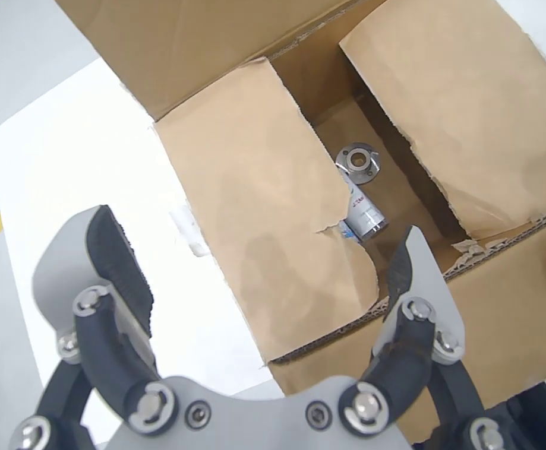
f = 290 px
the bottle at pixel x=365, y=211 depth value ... 34.7cm.
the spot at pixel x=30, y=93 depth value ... 128.0cm.
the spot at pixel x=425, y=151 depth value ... 24.2cm.
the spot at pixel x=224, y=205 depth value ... 23.6cm.
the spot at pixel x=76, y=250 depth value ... 8.0cm.
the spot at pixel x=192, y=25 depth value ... 21.5cm.
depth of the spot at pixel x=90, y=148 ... 45.4cm.
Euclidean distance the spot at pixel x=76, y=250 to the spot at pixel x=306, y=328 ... 16.6cm.
